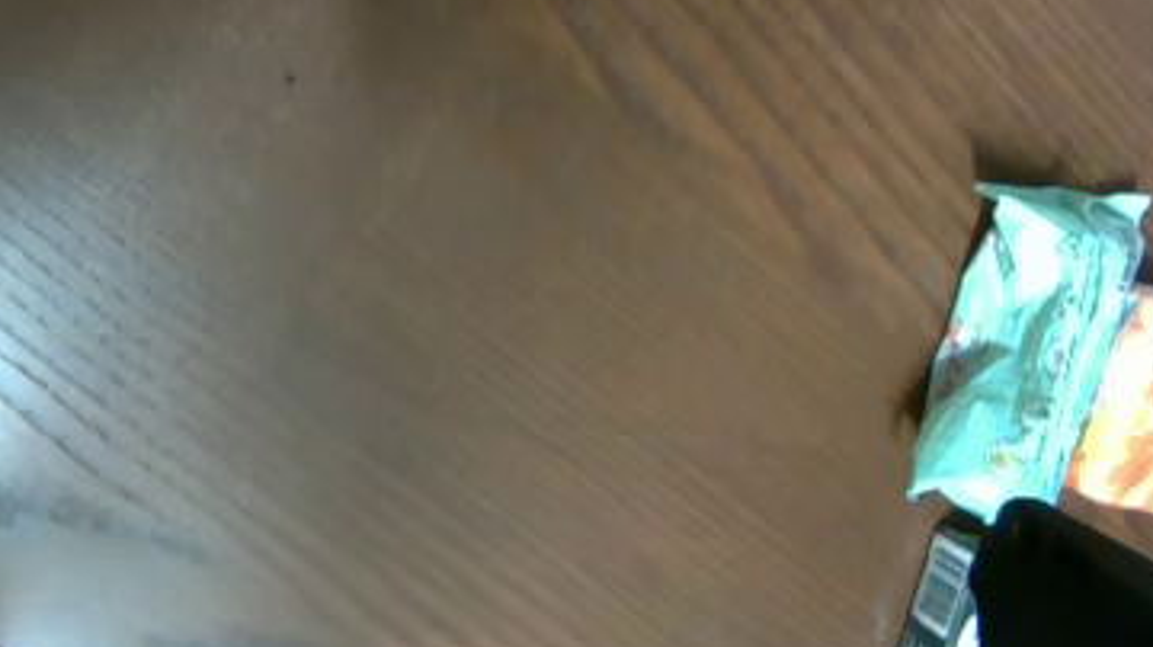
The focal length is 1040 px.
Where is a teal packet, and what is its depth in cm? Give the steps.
Position in the image: (1039, 315)
Edges: (983, 516), (1067, 191)
Size in the image = √((1067 - 983)² + (516 - 191)²) = 336 px
Real size ≈ 10.9 cm
Depth = focal length × real size / size in the image = 1040 × 10.9 / 336 = 33.7 cm
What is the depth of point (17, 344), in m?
0.29
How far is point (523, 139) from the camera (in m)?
0.32
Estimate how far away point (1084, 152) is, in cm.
36.2
